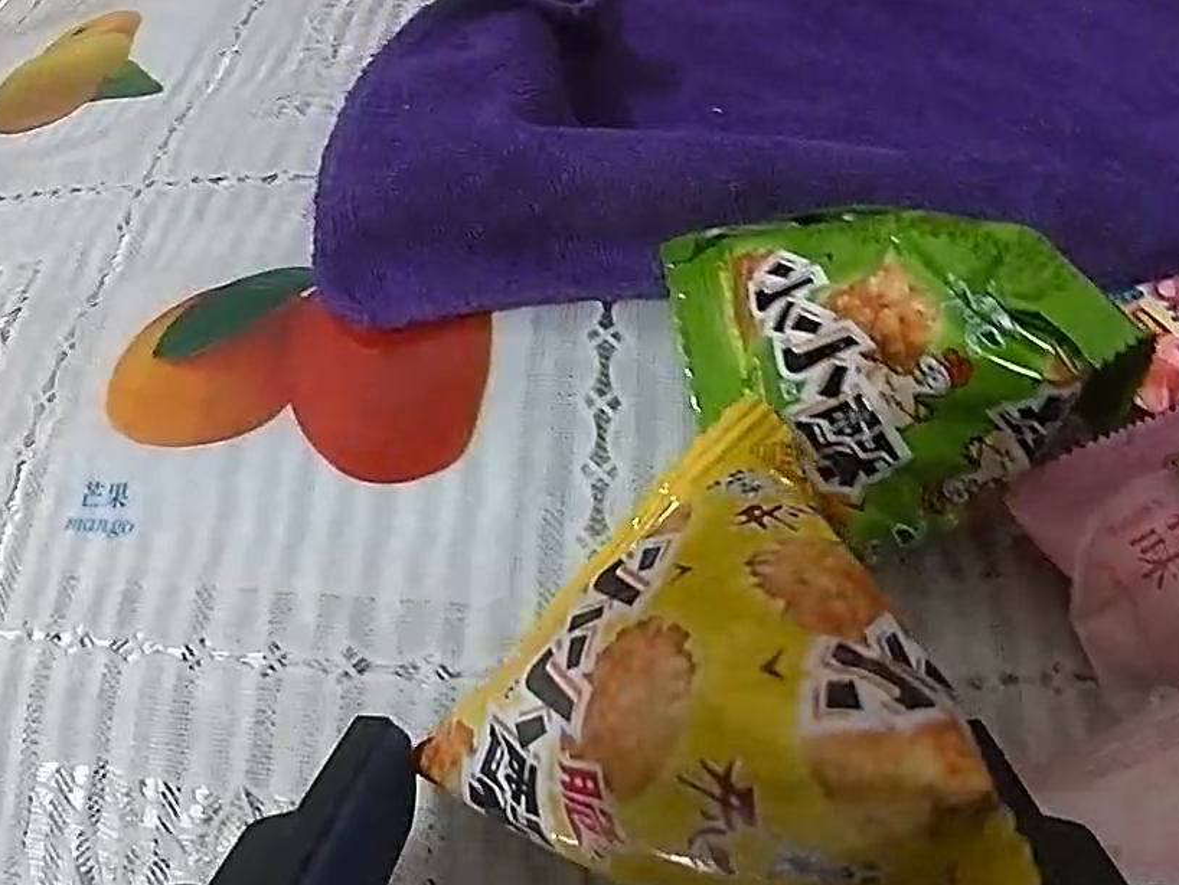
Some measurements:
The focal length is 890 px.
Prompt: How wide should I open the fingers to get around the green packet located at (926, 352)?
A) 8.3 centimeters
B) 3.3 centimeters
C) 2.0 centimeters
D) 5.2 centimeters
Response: D

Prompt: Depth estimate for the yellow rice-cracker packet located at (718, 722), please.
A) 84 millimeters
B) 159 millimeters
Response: A

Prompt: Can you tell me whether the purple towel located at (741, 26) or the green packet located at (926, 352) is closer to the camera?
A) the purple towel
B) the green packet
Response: B

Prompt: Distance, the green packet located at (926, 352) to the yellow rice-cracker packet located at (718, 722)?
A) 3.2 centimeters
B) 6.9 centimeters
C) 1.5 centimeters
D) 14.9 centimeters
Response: B

